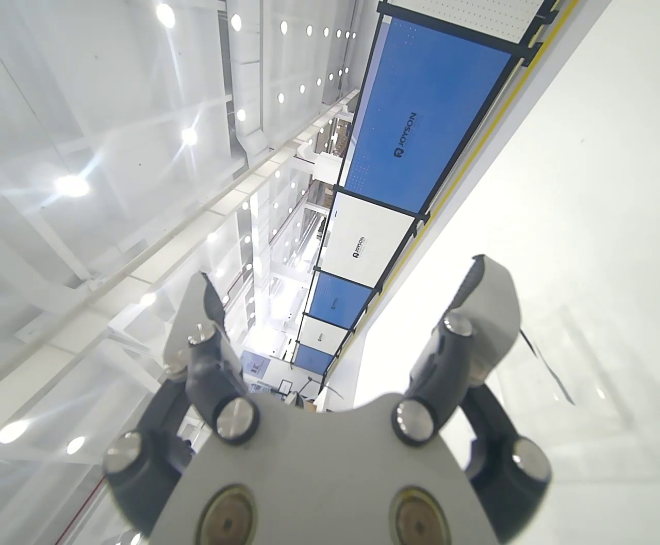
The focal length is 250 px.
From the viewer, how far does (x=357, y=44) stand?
28.692 feet

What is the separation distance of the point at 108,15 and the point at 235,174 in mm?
4189

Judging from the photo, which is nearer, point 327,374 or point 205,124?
point 327,374

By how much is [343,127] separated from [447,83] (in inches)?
377.15

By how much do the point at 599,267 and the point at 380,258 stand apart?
2.826 m

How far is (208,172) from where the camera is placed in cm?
698.8

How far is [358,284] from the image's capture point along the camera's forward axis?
3314 millimetres

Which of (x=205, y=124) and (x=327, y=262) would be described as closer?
(x=327, y=262)

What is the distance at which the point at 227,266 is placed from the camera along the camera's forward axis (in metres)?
7.959

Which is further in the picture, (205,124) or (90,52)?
(205,124)

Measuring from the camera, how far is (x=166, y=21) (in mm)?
4951

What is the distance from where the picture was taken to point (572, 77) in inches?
10.88

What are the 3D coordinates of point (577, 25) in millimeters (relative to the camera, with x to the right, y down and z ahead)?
(1131, -1111, 1067)

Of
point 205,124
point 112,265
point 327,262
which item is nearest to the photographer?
point 327,262

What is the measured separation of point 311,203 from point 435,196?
699.7 centimetres

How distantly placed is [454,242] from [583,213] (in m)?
0.222

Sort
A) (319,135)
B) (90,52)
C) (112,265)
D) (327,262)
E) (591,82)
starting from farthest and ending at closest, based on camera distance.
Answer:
(319,135) > (112,265) > (90,52) > (327,262) > (591,82)

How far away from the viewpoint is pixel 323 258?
3.222 meters

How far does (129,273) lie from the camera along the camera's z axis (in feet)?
17.605

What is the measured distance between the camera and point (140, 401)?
6.349m

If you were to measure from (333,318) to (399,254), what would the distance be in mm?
1605

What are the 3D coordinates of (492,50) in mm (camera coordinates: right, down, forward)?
(1091, -1467, 1601)

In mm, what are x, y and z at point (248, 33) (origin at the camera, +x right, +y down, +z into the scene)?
(-2473, -6552, 6574)
